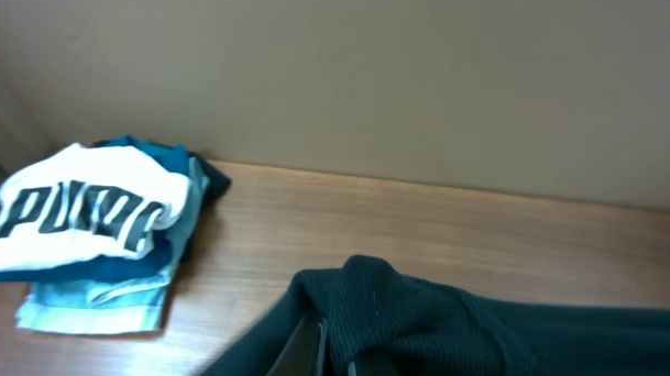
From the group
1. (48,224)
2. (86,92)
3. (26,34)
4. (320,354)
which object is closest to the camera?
(320,354)

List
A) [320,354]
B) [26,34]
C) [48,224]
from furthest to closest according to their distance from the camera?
[26,34] > [48,224] > [320,354]

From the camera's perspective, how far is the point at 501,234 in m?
0.660

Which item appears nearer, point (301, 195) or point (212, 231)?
point (212, 231)

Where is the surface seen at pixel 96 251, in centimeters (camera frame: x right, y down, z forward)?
(-32.5, 8.6, 48.5)

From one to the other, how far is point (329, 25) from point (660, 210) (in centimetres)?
75.8

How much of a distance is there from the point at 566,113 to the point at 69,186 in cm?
75.4

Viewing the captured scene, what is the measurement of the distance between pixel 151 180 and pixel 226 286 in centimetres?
20.2

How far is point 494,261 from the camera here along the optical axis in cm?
62.4

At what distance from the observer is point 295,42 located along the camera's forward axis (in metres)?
0.515

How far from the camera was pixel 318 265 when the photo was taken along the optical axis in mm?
605

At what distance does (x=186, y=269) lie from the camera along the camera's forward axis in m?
0.589

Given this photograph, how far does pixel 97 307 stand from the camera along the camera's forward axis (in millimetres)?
521

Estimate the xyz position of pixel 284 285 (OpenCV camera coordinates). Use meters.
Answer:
(-0.082, 0.159, 0.581)

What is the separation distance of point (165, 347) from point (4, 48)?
0.550 meters

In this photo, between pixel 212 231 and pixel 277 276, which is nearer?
pixel 277 276

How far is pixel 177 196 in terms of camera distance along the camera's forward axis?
0.554m

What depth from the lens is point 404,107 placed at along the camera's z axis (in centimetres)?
58.5

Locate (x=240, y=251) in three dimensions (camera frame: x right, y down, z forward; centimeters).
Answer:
(-16.3, 10.9, 61.6)

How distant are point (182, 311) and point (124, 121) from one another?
1.269 ft

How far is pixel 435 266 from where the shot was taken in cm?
61.3

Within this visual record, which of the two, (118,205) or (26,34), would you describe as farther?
(26,34)

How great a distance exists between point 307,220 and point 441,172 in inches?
10.96
